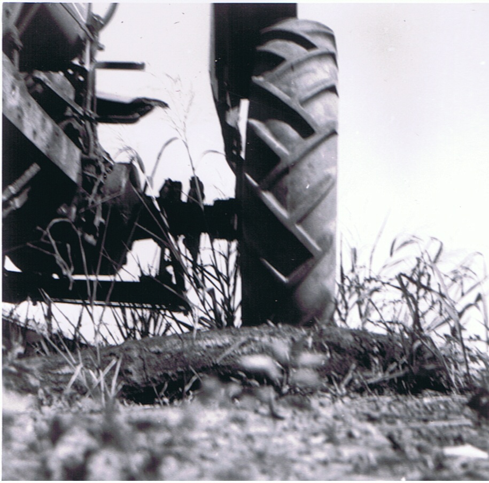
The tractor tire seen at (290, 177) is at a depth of 334.4 centimetres.
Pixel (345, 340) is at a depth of 302.1 centimetres.
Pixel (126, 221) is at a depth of 394.9 centimetres.
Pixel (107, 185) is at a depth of 393.7 centimetres.
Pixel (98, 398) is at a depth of 272.6 centimetres.
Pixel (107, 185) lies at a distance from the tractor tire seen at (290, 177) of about 102.6 centimetres.
